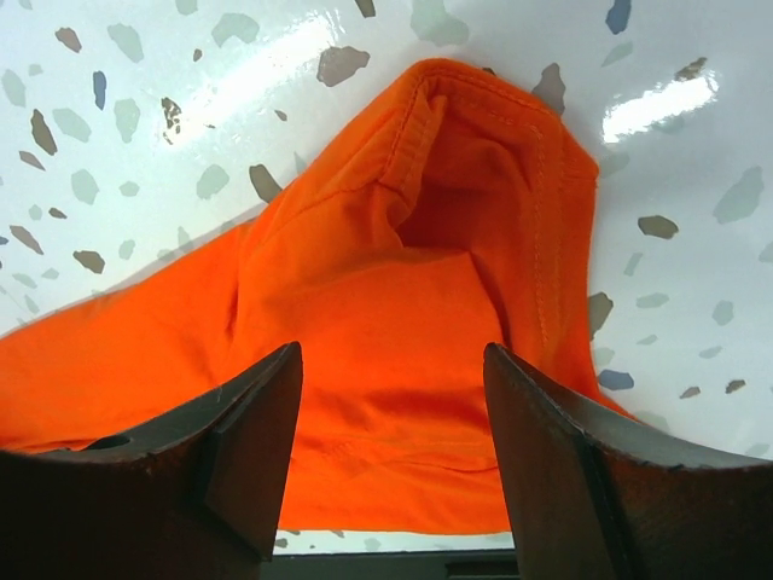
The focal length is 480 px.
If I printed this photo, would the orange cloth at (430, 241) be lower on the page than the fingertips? No.
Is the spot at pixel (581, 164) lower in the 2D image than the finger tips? No.
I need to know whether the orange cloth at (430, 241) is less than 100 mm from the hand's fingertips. Yes.
